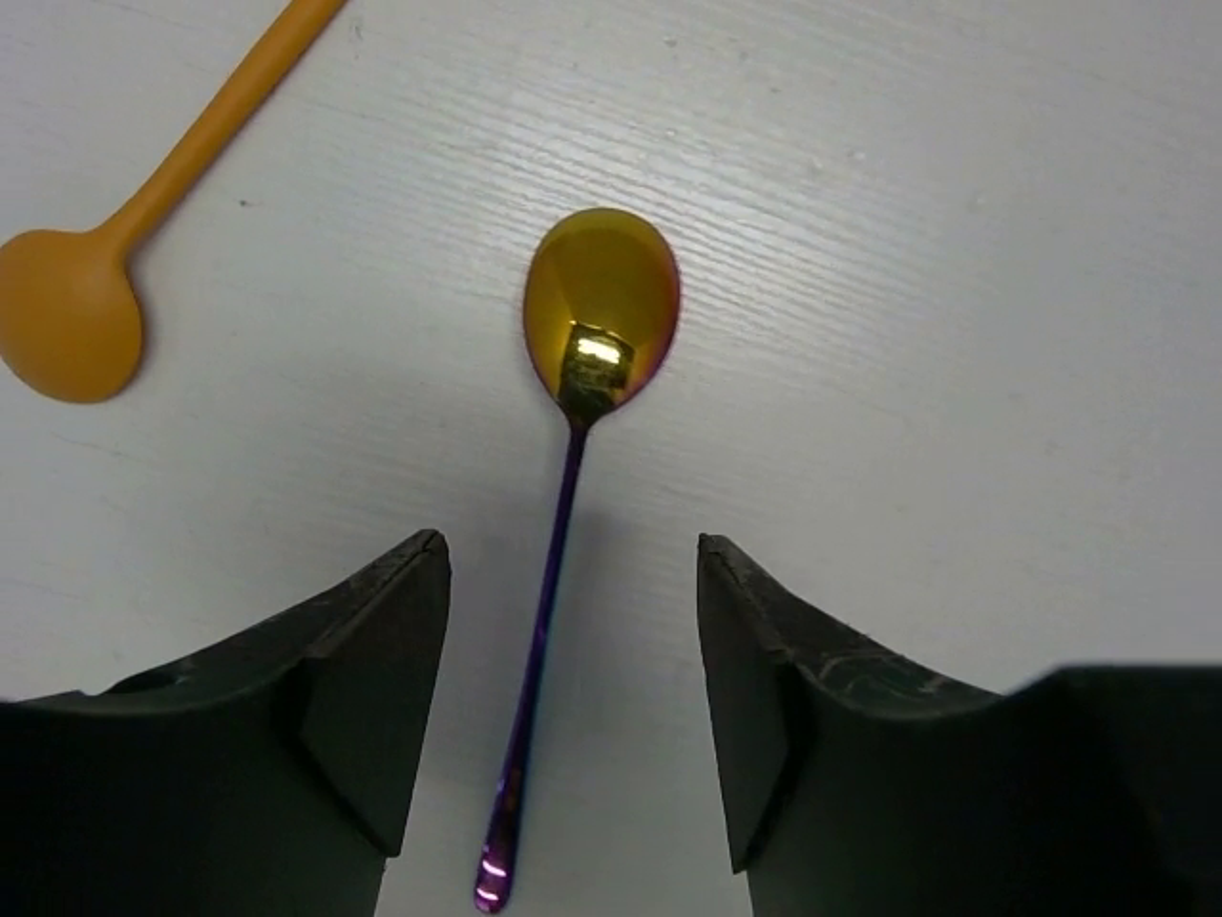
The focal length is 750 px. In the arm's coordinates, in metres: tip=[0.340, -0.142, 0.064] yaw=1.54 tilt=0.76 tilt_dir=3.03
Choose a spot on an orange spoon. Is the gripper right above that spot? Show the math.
Orange spoon: at (69, 306)
Where the gripper would land: (563, 500)
Gap right in the image ≈ -0.122 m
Gap up in the image ≈ 0.052 m
Image right, in the arm's axes = (cos(yaw), sin(yaw)) = (cos(1.54), sin(1.54)) = (0.031, 1.000)
Image up, in the arm's axes = (-sin(yaw), cos(yaw)) = (-1.000, 0.031)
Move = gap right · image right + gap up · image up = -0.122 · (0.031, 1.000) + 0.052 · (-1.000, 0.031) = (-0.056, -0.120) m
New position = tip + move = (0.340, -0.142) + (-0.056, -0.120) = (0.284, -0.262) m
Distance to move = √((-0.056)² + (-0.120)²) = 0.132 m
Lined up (within 0.02 m)? 0.132 ≥ 0.02, so no
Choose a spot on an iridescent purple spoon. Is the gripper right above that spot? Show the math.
Iridescent purple spoon: at (600, 304)
Where the gripper would land: (563, 500)
Gap right in the image ≈ 0.009 m
Gap up in the image ≈ 0.051 m
Image right, in the arm's axes = (cos(yaw), sin(yaw)) = (cos(1.54), sin(1.54)) = (0.031, 1.000)
Image up, in the arm's axes = (-sin(yaw), cos(yaw)) = (-1.000, 0.031)
Move = gap right · image right + gap up · image up = 0.009 · (0.031, 1.000) + 0.051 · (-1.000, 0.031) = (-0.051, 0.011) m
New position = tip + move = (0.340, -0.142) + (-0.051, 0.011) = (0.289, -0.131) m
Distance to move = √((-0.051)² + 0.011²) = 0.052 m
Lined up (within 0.02 m)? 0.052 ≥ 0.02, so no
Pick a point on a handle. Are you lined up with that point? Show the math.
Handle: at (149, 214)
Where the gripper would land: (563, 500)
Gap right in the image ≈ -0.102 m
Gap up in the image ≈ 0.075 m
Image right, in the arm's axes = (cos(yaw), sin(yaw)) = (cos(1.54), sin(1.54)) = (0.031, 1.000)
Image up, in the arm's axes = (-sin(yaw), cos(yaw)) = (-1.000, 0.031)
Move = gap right · image right + gap up · image up = -0.102 · (0.031, 1.000) + 0.075 · (-1.000, 0.031) = (-0.078, -0.100) m
New position = tip + move = (0.340, -0.142) + (-0.078, -0.100) = (0.262, -0.242) m
Distance to move = √((-0.078)² + (-0.100)²) = 0.127 m
Lined up (within 0.02 m)? 0.127 ≥ 0.02, so no
